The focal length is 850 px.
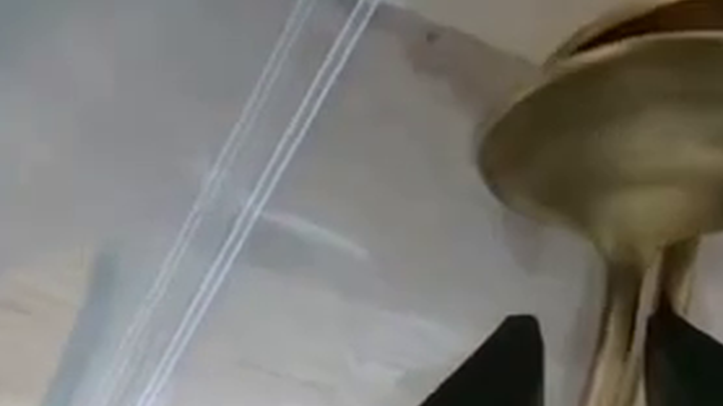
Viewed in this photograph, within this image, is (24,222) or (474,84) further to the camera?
(24,222)

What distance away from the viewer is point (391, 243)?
11.5cm

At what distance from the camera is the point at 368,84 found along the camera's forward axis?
3.99 inches

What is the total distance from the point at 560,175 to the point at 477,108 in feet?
0.04

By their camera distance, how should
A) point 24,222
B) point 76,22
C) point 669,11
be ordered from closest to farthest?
1. point 669,11
2. point 76,22
3. point 24,222

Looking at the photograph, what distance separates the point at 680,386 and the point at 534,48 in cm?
4.2

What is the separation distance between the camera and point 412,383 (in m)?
0.13

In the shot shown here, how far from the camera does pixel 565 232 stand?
4.32 inches

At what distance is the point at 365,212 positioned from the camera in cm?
11.3

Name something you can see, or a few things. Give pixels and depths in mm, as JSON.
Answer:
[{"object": "gold spoon", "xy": [713, 105], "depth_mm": 85}]

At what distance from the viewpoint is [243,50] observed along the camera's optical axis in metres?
0.10

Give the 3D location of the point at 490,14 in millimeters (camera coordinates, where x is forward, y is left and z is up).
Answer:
(93, -14, 21)

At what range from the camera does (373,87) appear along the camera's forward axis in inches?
3.99

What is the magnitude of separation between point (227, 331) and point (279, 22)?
0.05 metres

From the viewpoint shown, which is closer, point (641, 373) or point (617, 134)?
point (617, 134)

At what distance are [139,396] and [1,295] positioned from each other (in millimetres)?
26

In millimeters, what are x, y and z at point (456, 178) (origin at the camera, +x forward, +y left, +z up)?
(106, -12, 3)

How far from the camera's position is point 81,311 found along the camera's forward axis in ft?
0.45
